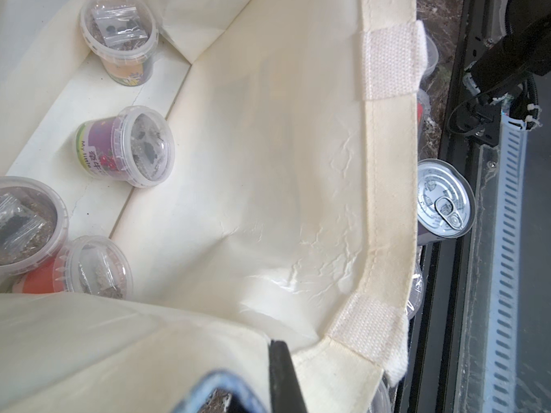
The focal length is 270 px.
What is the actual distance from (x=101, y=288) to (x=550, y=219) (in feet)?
1.824

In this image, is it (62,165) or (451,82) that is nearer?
(62,165)

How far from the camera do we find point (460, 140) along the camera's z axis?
0.406 m

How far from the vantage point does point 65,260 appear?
199 mm

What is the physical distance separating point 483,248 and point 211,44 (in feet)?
1.340

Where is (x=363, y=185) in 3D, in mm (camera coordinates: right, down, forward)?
(50, -11, 158)

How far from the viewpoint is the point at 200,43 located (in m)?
0.305

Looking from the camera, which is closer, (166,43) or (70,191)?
(70,191)

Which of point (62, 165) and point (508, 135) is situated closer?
point (62, 165)

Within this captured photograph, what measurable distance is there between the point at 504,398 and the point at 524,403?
25mm

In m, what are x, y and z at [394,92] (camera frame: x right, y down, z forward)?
(0.063, -0.056, 0.144)

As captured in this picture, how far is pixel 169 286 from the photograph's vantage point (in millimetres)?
260

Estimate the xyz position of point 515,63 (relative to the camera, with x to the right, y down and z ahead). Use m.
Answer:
(0.313, -0.175, 0.362)

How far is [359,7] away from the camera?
5.60 inches

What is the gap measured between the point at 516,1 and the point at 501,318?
1.181 feet

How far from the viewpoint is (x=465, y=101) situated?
0.414 metres

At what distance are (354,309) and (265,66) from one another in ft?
0.603

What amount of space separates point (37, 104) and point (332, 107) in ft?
0.922

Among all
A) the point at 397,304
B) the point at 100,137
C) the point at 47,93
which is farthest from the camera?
the point at 47,93

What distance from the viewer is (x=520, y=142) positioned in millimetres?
428

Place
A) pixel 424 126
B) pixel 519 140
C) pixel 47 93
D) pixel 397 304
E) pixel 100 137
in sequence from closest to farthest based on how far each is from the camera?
pixel 397 304, pixel 100 137, pixel 47 93, pixel 424 126, pixel 519 140

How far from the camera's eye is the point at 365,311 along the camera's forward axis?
144 millimetres

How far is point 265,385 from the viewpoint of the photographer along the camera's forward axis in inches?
2.86
